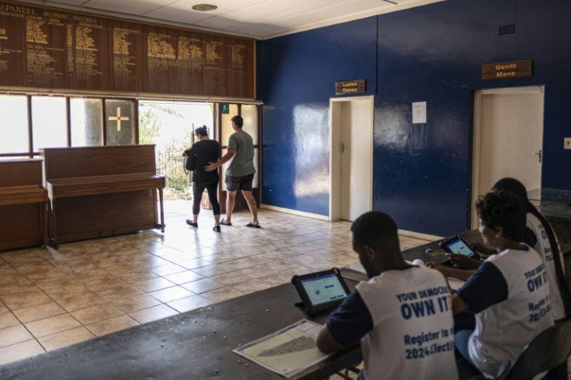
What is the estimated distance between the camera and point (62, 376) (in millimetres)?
1575

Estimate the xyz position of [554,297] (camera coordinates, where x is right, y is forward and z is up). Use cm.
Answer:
(122, 235, -49)

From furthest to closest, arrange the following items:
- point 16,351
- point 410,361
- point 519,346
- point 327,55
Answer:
point 327,55, point 16,351, point 519,346, point 410,361

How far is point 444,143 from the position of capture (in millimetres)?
6395

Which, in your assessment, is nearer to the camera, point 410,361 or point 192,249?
point 410,361

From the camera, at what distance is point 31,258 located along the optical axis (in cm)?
568

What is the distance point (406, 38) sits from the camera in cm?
664

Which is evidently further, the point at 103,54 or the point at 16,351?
the point at 103,54

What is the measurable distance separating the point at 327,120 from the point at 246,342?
247 inches

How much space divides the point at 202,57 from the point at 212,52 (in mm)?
216

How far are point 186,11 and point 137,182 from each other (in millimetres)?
2432

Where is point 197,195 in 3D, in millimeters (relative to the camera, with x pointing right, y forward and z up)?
(-1221, 7176, -81)

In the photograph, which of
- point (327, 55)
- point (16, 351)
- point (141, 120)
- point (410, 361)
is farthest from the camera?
point (141, 120)

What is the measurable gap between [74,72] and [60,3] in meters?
0.86

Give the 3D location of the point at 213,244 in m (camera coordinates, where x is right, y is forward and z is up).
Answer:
(-0.88, 6.34, -0.67)

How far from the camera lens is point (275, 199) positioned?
892 cm

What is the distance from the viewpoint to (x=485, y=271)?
1.90 metres

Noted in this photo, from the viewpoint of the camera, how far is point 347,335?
5.24 feet

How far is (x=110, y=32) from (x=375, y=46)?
361 cm

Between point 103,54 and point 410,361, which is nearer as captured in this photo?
point 410,361

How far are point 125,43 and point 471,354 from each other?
652 cm

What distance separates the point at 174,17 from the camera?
7391 millimetres

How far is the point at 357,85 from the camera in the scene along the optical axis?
288 inches
